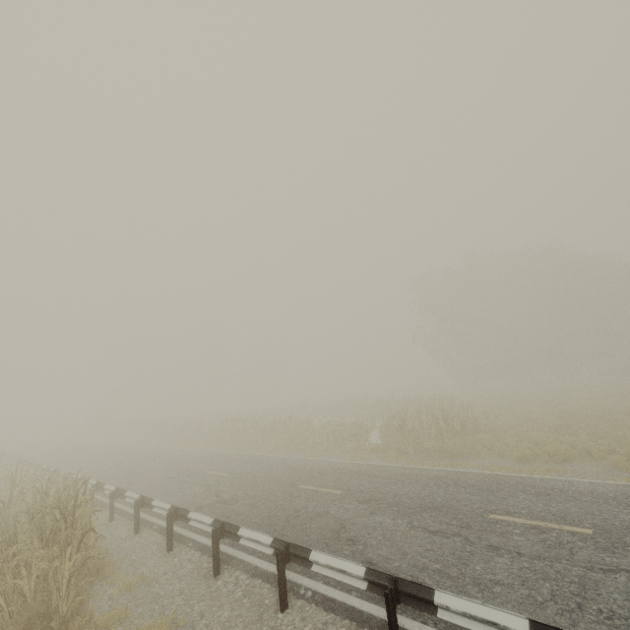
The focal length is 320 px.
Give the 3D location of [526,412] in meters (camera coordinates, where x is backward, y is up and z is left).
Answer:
(-19.33, -6.01, -12.96)

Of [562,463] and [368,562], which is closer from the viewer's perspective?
[368,562]

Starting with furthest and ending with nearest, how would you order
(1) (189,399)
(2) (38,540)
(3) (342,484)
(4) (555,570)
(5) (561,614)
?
(1) (189,399)
(3) (342,484)
(2) (38,540)
(4) (555,570)
(5) (561,614)

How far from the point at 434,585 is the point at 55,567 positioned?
252 inches

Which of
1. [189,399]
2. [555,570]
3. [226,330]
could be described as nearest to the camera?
[555,570]

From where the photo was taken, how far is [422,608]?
400cm

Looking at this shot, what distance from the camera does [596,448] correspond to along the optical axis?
1083 cm

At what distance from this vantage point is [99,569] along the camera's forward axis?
22.6 ft

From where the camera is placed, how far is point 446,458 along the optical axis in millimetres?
13000

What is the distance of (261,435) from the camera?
76.2 ft

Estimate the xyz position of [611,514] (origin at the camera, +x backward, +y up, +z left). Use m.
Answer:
(-6.50, -4.12, -6.13)

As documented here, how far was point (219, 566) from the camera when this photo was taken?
6438 millimetres

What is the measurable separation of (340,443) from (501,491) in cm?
1205

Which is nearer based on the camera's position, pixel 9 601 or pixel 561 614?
pixel 561 614

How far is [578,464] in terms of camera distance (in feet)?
34.5

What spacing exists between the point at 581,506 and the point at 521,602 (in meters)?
3.90

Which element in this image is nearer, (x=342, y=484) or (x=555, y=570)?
(x=555, y=570)

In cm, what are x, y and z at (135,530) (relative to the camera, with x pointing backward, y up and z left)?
(-886, -605, 505)

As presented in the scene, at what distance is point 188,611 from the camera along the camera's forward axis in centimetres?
545

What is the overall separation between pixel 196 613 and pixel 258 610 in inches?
43.0

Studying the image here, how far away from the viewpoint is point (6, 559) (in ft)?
19.1
